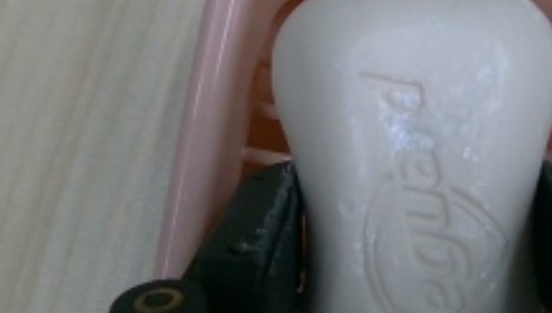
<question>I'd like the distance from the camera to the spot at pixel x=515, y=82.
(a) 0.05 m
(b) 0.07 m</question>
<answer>b</answer>
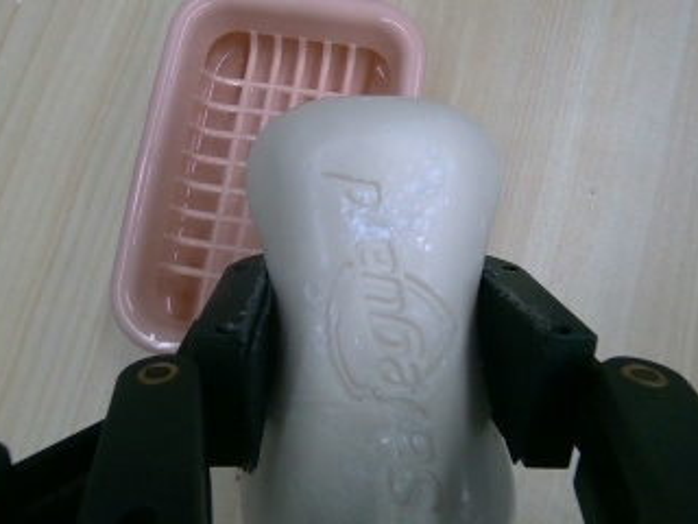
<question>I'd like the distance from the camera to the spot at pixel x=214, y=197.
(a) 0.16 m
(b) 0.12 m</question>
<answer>a</answer>
